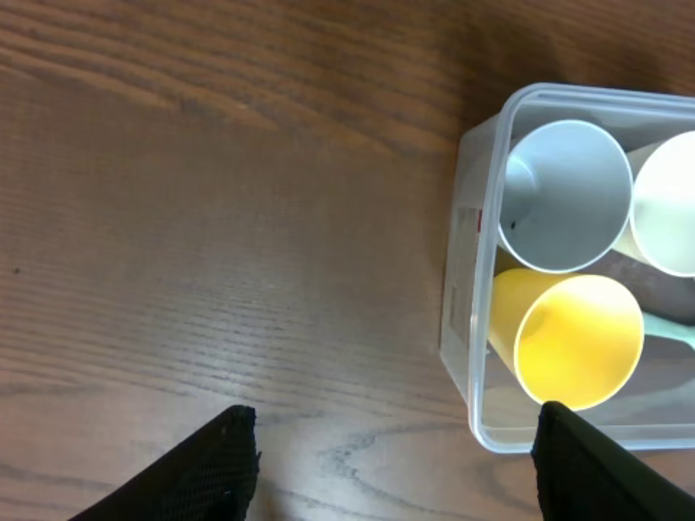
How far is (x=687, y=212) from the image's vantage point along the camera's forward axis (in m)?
0.25

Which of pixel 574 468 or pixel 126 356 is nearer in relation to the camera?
pixel 574 468

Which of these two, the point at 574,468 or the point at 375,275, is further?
the point at 375,275

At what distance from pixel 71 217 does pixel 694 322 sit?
1.469 ft

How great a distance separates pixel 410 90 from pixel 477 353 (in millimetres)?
174

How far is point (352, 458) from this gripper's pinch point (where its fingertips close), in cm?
26.6

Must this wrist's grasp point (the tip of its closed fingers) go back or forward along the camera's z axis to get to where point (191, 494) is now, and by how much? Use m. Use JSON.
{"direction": "back", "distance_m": 0.026}

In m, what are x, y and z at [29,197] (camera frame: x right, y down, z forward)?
(-0.186, -0.037, 0.291)

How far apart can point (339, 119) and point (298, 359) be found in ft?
0.53

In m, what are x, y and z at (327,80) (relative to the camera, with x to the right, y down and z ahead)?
(-0.011, -0.113, 0.295)

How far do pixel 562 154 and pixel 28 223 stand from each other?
0.32m

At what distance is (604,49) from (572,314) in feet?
0.60

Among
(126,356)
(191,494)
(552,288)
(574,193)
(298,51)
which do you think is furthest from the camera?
(126,356)

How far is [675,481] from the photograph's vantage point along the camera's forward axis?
37.0 centimetres

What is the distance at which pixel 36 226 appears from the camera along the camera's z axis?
29.4cm

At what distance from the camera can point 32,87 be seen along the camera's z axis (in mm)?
282

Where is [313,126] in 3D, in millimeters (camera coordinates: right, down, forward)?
(-21, -84, 299)

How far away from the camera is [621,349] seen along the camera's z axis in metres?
0.25

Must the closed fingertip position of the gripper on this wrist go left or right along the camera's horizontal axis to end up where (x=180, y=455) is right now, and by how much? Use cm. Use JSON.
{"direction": "left", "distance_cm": 3.2}

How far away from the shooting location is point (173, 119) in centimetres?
29.1

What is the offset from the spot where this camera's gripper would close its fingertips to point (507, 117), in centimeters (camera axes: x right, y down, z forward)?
(6.8, -10.0, 11.8)

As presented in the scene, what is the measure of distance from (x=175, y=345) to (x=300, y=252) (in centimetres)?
10.0

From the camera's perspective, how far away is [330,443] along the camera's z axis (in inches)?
13.17

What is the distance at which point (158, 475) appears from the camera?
0.221ft

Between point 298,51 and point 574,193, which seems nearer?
point 574,193

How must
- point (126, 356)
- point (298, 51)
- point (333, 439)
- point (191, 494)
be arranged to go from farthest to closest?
point (333, 439)
point (126, 356)
point (298, 51)
point (191, 494)

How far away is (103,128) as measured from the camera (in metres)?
0.29
